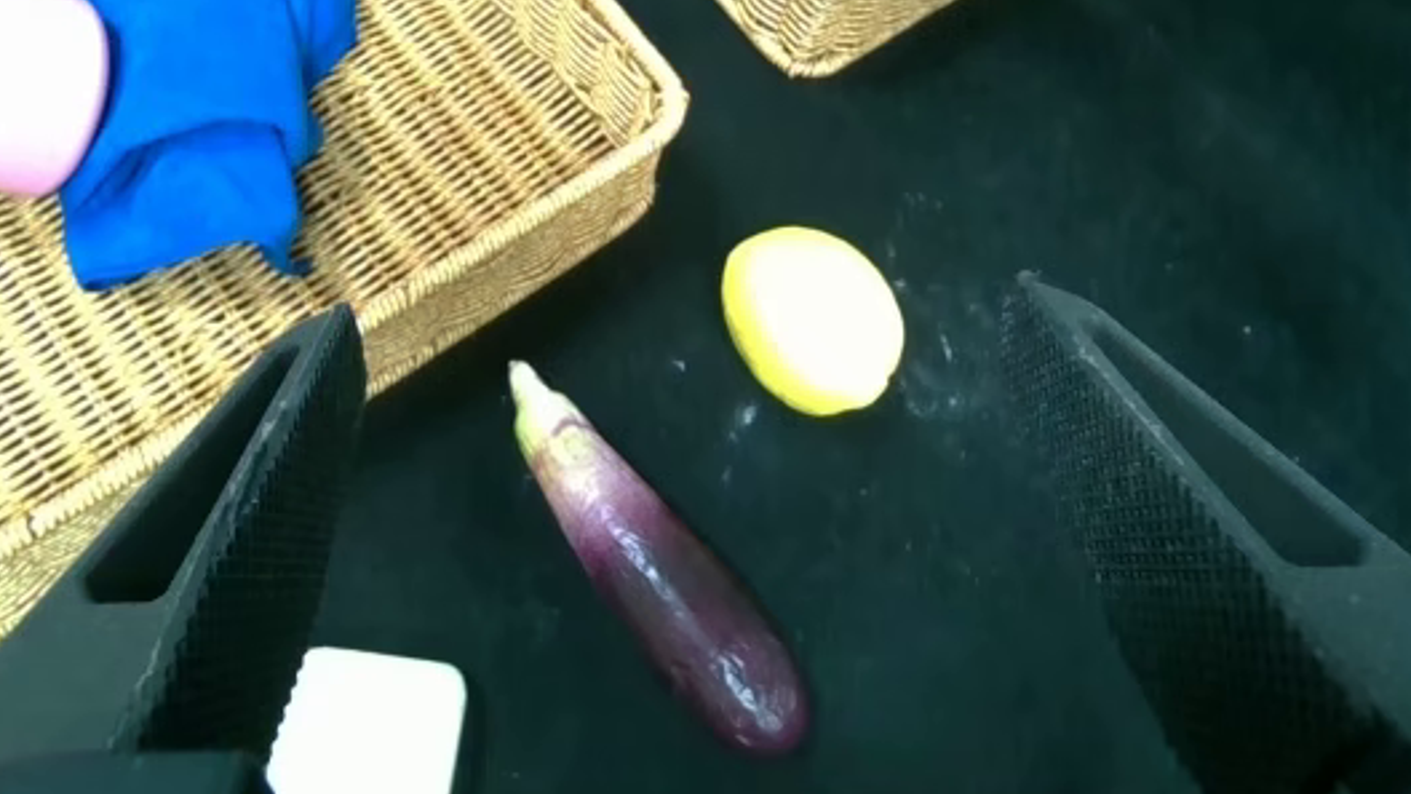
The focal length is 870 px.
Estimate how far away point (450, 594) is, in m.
0.326
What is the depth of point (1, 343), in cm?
32.8
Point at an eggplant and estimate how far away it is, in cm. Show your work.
Pixel: (666, 584)
Edge pixels: (510, 381), (792, 748)
Size in the image = √((792 - 510)² + (748 - 381)²) = 463 px
Real size ≈ 16.9 cm
Depth = focal length × real size / size in the image = 870 × 16.9 / 463 = 31.8 cm
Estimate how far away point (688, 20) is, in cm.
44.2
